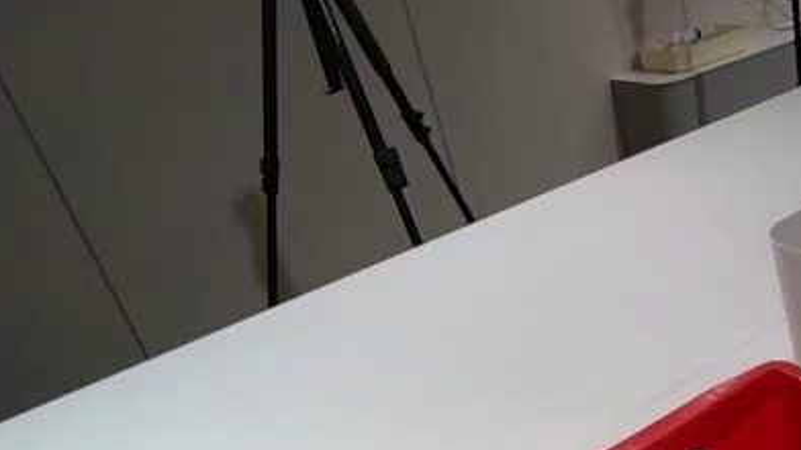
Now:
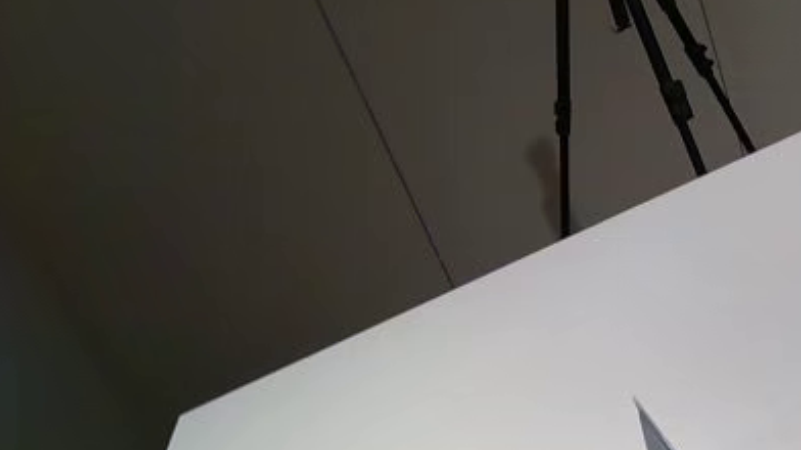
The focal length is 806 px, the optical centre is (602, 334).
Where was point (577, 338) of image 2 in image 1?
[274, 422]
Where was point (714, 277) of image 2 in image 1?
[420, 356]
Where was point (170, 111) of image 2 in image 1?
out of view
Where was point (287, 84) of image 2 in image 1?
out of view
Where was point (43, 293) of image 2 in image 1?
out of view
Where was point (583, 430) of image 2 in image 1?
out of view
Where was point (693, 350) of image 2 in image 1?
[396, 434]
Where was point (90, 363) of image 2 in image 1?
out of view
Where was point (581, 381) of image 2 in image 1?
out of view
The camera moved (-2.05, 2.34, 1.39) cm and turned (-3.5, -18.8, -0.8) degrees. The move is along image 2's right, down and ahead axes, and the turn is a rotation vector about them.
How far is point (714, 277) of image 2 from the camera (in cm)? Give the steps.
In image 1: (420, 356)
Lens distortion: small
Corrected for the turn = (420, 356) rotated by (3.5, 18.8, 0.8) degrees = (688, 306)
Parallax in y = 306 - 277 = 29 px
Pixels from centre = 306 - 334 = -28 px
Depth = (focal length × move down - pixels from centre × move ahead) / parallax = (806 × 2.34 - (-28) × 1.39) / 29 = (1886.04 - (-38.92)) / 29 = 1924.96 / 29 = 66.4 cm
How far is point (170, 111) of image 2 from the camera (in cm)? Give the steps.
In image 1: out of view, so can't triangulate
Depth by eye ≈ 135.5 cm
